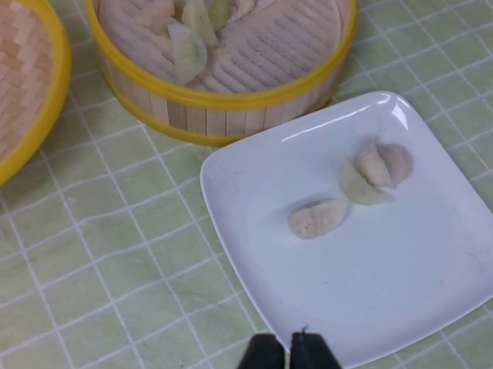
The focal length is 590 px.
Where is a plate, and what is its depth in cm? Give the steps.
Location: (368, 285)
Edges: (304, 117), (416, 341)
Size in the image = √((416 − 304)² + (341 − 117)²) = 250 px
Actual size ≈ 23.6 cm
Depth = focal length × actual size / size in the image = 590 × 23.6 / 250 = 55.7 cm
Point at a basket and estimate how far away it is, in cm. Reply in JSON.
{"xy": [204, 117], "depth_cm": 53.9}
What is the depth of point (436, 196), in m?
0.571
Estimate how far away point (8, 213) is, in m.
0.527
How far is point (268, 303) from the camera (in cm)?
50.3
